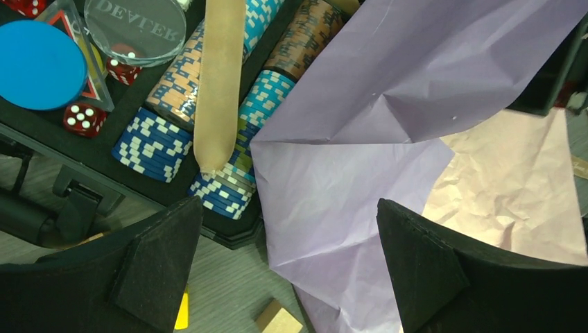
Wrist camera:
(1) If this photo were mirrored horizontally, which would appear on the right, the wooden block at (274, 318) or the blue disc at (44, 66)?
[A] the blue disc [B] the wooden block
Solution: A
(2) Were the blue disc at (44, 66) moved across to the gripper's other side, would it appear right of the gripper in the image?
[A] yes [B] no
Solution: A
